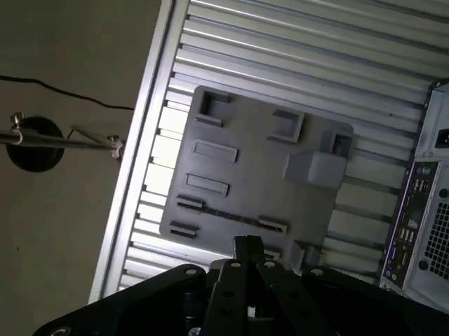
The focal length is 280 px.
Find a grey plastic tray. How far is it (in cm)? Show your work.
Position in the image: (261, 166)
Endpoints: (177, 161), (334, 200)
Size in the image = sqrt((334 - 177)^2 + (200 - 161)^2) = 162 px
Real size ≈ 21.3 cm
Depth = focal length * real size / size in the image = 280 * 21.3 / 162 = 36.8 cm
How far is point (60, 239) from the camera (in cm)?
115.2
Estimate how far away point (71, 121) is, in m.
1.156
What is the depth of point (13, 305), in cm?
117.0
